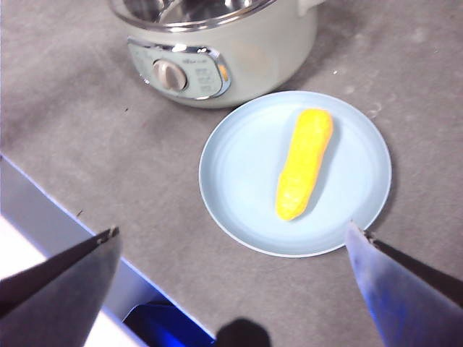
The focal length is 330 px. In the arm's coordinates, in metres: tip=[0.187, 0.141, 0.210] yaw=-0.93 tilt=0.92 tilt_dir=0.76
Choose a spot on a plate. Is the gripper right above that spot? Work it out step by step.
Plate: pixel (239, 173)
Spot straight below the gripper: (267, 311)
Error right in the picture ≈ -0.025 m
Error up in the picture ≈ 0.145 m
Picture right, in the arm's axes = (cos(yaw), sin(yaw)) = (cos(-0.93), sin(-0.93)) = (0.598, -0.802)
Picture up, in the arm's axes = (-sin(yaw), cos(yaw)) = (0.802, 0.598)
Move = error right · picture right + error up · picture up = -0.025 · (0.598, -0.802) + 0.145 · (0.802, 0.598) = (0.101, 0.107) m
Target = tip + move = (0.187, 0.141) + (0.101, 0.107) = (0.288, 0.248) m
Length of the move = √(0.101² + 0.107²) = 0.147 m
Lined up (within 0.02 m)? 0.147 ≥ 0.02, so no
